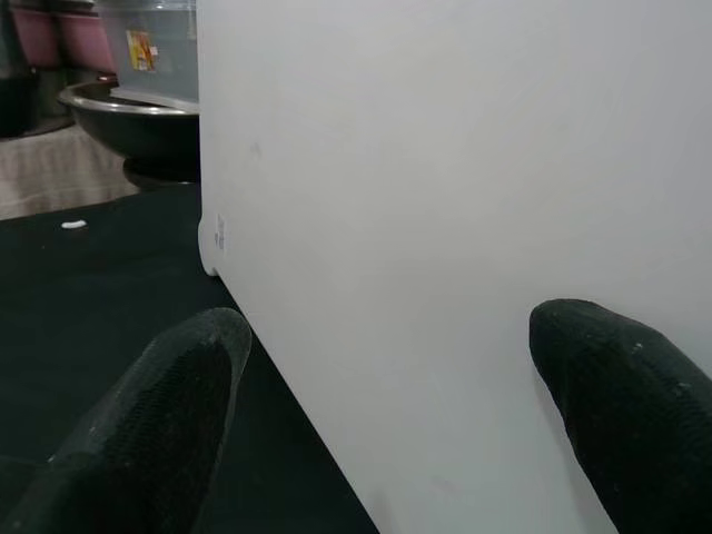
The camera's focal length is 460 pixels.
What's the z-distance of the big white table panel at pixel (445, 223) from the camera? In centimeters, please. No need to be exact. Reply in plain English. The z-distance from the camera to the big white table panel at pixel (445, 223) is 14cm.
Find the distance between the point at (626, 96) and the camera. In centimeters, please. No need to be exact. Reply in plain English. The range from the camera to the point at (626, 96) is 9cm.
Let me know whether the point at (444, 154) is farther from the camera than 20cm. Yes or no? no
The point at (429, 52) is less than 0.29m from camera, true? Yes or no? yes
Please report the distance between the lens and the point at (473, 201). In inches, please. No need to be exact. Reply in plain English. From where the picture was taken, the point at (473, 201) is about 5in away.
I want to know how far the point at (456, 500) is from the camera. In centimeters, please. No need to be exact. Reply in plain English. The z-distance from the camera to the point at (456, 500) is 15cm.
